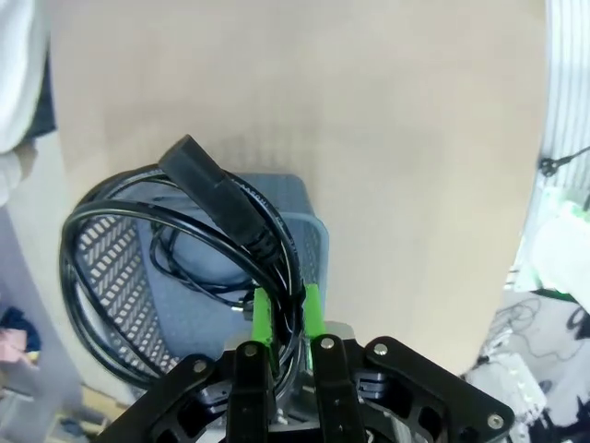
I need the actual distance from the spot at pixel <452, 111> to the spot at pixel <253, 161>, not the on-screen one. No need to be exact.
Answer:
23 cm
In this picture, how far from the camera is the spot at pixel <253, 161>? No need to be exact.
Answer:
35 cm
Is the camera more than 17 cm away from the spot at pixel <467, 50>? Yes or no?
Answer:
Yes
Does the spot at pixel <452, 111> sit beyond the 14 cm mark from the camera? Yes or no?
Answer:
Yes
